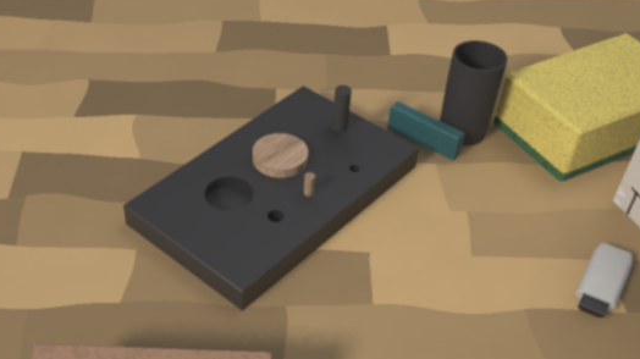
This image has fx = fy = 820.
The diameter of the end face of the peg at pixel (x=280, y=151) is 3.3 cm.
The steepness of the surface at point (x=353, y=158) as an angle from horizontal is 0°.
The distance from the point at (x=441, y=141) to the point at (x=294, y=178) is 10.3 cm.
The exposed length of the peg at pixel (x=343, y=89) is 2.9 cm.
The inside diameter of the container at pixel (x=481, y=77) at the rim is 3.0 cm.
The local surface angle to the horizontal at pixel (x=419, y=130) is 90°.
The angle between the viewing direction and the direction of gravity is 48°.
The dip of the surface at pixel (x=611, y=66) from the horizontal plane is 0°.
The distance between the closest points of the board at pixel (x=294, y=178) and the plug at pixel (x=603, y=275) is 11.7 cm.
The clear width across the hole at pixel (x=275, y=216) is 1.0 cm.
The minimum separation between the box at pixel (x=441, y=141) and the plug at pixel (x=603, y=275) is 10.2 cm.
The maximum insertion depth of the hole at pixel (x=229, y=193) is 0.8 cm.
